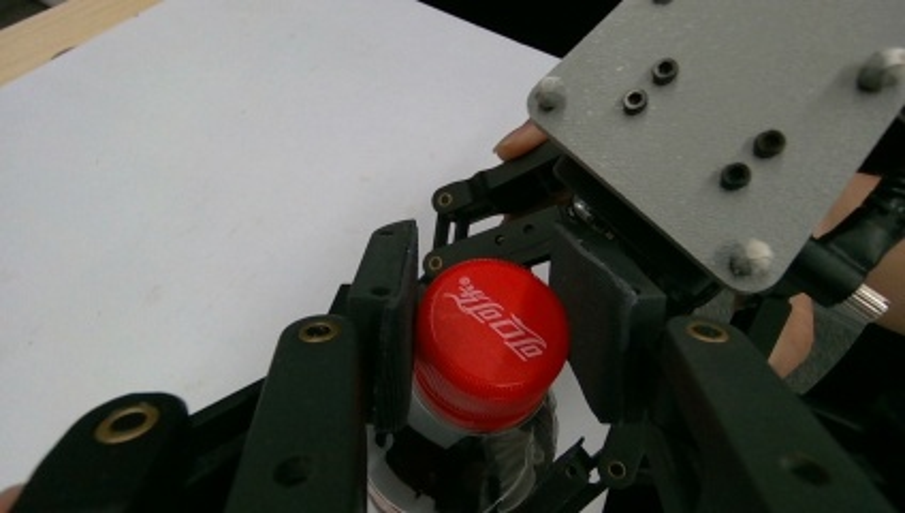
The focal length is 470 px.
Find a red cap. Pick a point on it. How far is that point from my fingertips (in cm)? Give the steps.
Where the fingertips would meet: at (494, 265), depth ~ 11.2 cm
Red cap: at (491, 332), depth ~ 9.0 cm
Ahead = object depth - fingertip depth = 9.0 - 11.2 = -2.2 cm
Right of the fingertips ~ -0.2 cm
Down from the fingertips ~ 1.3 cm
Total distance = sqrt(ahead**2 + right**2 + down**2) = sqrt((-2.2)**2 + (-0.2)**2 + 1.3**2) = 2.6 cm
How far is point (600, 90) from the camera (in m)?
0.10
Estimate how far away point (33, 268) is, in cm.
27.1
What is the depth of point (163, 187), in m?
0.32
